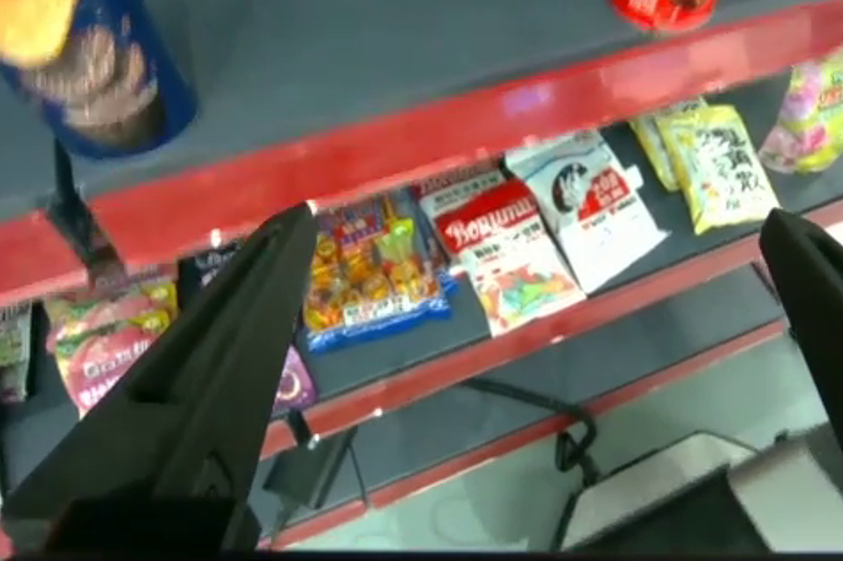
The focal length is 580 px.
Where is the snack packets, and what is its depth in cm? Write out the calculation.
Position in the image: (526, 252)
Edges: (476, 196), (539, 317)
Span in pixels = √((539 − 476)² + (317 − 196)²) = 136 px
Real span ≈ 16.5 cm
Depth = focal length × real span ÷ span in pixels = 580 × 16.5 ÷ 136 = 70.4 cm
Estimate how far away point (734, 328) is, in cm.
114.8
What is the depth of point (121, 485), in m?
0.067
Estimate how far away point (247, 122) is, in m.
0.295
